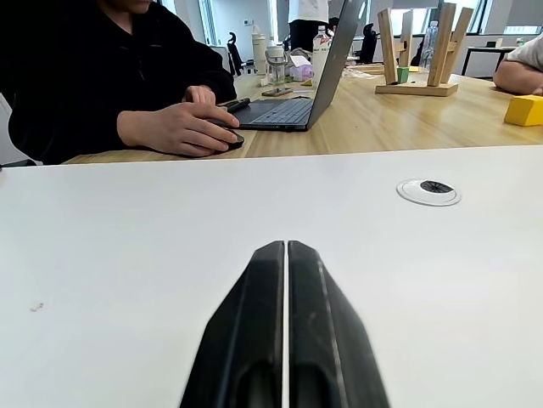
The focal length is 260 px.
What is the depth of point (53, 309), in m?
0.170
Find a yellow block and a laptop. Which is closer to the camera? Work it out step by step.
Yellow block: at (524, 112), depth ≈ 41.6 cm
Laptop: at (287, 115), depth ≈ 55.5 cm
Depths: 41.6 < 55.5
Answer: yellow block
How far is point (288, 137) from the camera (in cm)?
46.2
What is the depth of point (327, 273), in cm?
7.5
